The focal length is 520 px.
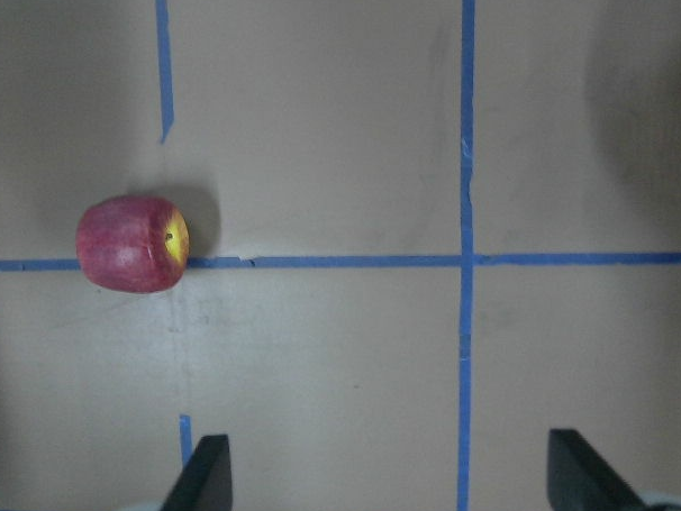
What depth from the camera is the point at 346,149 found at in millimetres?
420

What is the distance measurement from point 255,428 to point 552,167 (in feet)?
1.090

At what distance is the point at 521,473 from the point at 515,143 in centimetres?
28.1

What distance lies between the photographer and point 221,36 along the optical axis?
1.358 feet

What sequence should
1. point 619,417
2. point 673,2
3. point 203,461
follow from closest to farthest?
point 203,461 → point 673,2 → point 619,417

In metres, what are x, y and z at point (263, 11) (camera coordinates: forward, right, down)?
(0.409, -0.060, -0.191)

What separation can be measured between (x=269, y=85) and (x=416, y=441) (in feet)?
1.061

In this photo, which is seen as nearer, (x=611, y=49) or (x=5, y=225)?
(x=611, y=49)

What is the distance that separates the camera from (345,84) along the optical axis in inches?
16.26

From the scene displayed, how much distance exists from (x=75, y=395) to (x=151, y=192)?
0.646ft

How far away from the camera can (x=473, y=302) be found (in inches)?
16.99

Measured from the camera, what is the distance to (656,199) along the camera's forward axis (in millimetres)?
409

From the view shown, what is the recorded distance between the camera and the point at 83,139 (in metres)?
0.435

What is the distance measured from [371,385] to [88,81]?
344 mm

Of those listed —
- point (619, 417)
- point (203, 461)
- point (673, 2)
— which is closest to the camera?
point (203, 461)

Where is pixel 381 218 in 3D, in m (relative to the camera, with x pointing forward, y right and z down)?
(0.426, 0.034, -0.030)

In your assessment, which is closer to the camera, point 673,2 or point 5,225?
point 673,2

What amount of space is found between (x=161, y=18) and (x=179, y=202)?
14.6cm

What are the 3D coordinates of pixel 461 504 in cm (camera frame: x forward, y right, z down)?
(45.9, 10.6, 22.0)

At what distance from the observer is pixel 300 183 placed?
0.427 m

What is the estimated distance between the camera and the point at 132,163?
1.428ft

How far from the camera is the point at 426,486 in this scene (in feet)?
1.505

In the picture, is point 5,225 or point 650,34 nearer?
point 650,34
